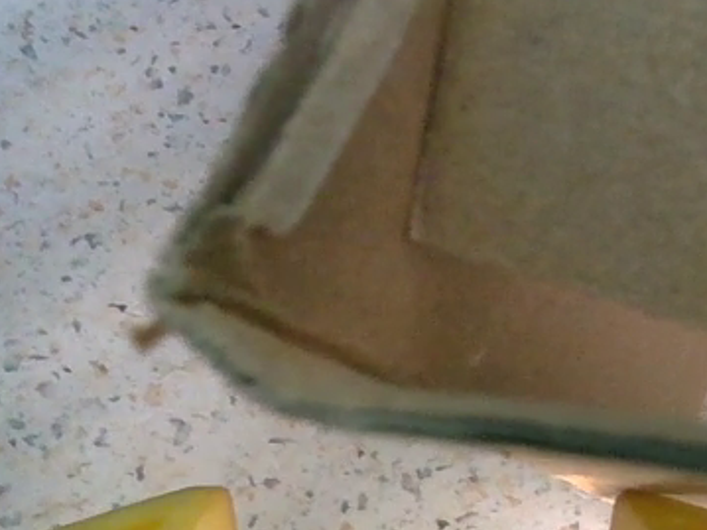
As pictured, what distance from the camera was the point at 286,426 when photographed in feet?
0.484

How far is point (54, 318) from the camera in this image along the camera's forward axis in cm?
15.4

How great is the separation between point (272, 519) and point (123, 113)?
0.294 ft

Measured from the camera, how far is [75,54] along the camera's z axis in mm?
171

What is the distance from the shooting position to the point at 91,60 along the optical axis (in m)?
0.171

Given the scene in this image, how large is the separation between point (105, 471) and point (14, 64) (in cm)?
9.0

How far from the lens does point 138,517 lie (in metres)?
0.084

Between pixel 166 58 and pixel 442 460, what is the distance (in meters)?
0.104

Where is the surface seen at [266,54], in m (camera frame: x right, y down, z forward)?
(-0.019, -0.047, 0.172)

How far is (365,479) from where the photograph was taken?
0.145m

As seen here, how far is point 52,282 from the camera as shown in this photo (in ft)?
0.510

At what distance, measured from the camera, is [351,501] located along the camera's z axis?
0.144 meters

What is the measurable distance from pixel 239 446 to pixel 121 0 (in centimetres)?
10.3

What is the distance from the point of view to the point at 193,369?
0.151 metres

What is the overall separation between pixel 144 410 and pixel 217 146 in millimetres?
56

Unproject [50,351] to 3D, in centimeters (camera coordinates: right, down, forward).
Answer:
(-5.8, 1.7, 15.1)

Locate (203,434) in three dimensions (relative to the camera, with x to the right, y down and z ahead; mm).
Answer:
(-28, 32, 147)
